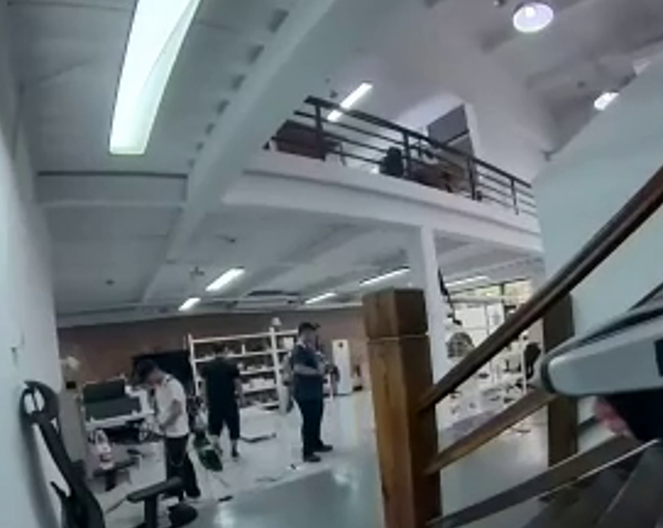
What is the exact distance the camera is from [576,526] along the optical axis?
978 millimetres

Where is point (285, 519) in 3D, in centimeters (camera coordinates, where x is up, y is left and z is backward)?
(-171.5, 33.7, -208.5)

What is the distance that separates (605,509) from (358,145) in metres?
4.06

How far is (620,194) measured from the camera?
1801 millimetres

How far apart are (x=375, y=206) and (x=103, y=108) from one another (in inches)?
102.06

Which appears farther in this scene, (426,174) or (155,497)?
(426,174)

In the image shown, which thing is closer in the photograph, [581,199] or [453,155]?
[581,199]

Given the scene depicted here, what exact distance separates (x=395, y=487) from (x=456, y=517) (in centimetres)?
22.9

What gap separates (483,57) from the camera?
5128 mm

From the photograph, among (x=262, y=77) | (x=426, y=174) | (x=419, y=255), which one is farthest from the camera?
(x=426, y=174)

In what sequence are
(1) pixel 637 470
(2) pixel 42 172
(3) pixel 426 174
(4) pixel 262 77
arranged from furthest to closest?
(3) pixel 426 174
(2) pixel 42 172
(4) pixel 262 77
(1) pixel 637 470

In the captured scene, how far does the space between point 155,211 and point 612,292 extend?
3803mm

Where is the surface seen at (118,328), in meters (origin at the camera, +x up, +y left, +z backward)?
(-0.875, 3.392, -5.392)

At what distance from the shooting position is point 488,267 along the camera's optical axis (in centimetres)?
557.3

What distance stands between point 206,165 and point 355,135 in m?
2.35

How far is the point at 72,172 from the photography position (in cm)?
246.0

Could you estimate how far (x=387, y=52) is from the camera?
15.744 feet

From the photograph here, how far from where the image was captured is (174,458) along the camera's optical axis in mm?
2768

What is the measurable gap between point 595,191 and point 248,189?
246.2 cm

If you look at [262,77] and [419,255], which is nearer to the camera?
[262,77]

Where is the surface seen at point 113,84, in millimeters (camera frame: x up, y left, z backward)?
(987, 1098, -1790)

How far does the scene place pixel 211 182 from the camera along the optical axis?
104.10 inches

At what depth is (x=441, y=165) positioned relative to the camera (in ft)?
17.33
